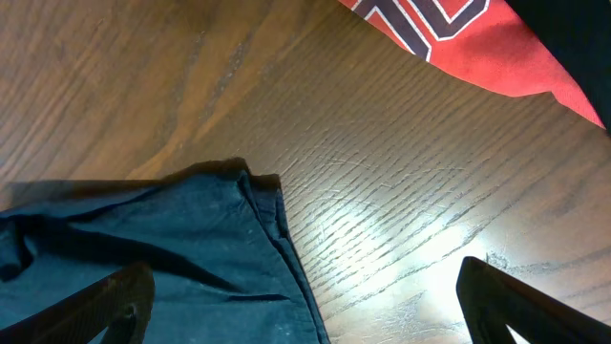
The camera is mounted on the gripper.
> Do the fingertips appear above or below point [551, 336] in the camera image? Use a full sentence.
In the camera image, the fingertips are above point [551, 336].
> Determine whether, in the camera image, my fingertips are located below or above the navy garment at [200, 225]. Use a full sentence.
The fingertips appear below the navy garment at [200, 225] in the camera image.
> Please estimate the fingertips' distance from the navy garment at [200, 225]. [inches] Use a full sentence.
Measured from the fingertips, the navy garment at [200, 225] is 5.8 inches away.
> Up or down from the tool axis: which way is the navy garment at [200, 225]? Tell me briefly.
It's down.
